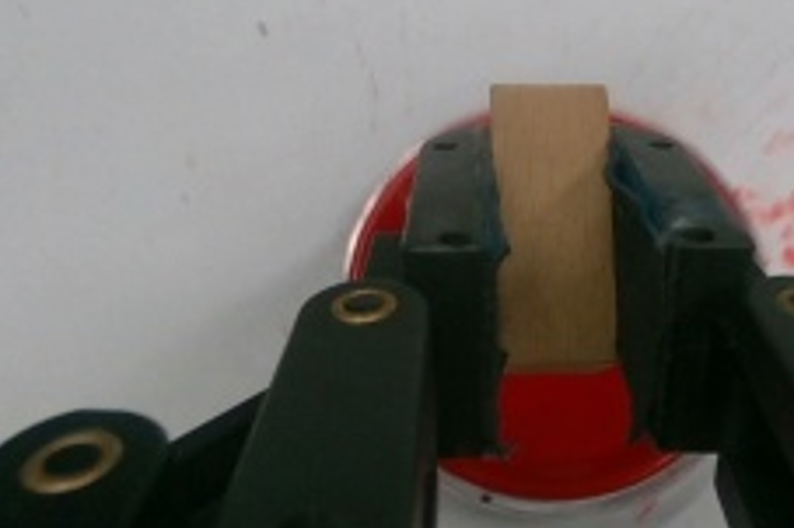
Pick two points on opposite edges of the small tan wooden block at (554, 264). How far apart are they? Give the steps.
True size ≈ 3.9 cm
Edge pixels: (549, 84), (557, 367)
Size in pixels = √((557 - 549)² + (367 - 84)²) = 283 px
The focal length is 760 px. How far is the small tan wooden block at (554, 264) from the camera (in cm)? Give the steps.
Depth = focal length × true size / size in pixels = 760 × 3.9 / 283 = 10.5 cm
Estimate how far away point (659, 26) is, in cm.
17.4
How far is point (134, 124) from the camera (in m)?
0.173
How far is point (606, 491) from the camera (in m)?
0.130
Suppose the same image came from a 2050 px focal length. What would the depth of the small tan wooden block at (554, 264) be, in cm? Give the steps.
Depth = focal length × true size / size in pixels = 2050 × 3.9 / 283 = 28.3 cm
